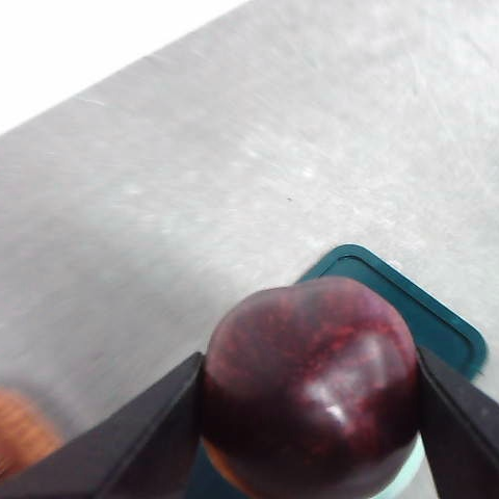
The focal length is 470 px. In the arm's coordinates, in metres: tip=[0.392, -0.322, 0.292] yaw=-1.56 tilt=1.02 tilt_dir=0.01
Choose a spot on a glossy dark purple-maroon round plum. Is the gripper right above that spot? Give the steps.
Glossy dark purple-maroon round plum: pixel (311, 399)
Spot straight below the gripper: (315, 363)
Gap right in the image: about -0.001 m
Gap up in the image: about -0.016 m
Image right, in the arm's axes = (cos(yaw), sin(yaw)) = (cos(-1.56), sin(-1.56)) = (0.011, -1.000)
Image up, in the arm's axes = (-sin(yaw), cos(yaw)) = (1.000, 0.011)
Move = gap right * image right + gap up * image up = -0.001 * (0.011, -1.000) + (-0.016) * (1.000, 0.011) = (-0.016, 0.001) m
New position = tip + move = (0.392, -0.322) + (-0.016, 0.001) = (0.376, -0.321) m
Length of the move = sqrt((-0.016)^2 + 0.001^2) = 0.016 m
Lined up (within 0.02 m)? 0.016 < 0.02, so yes
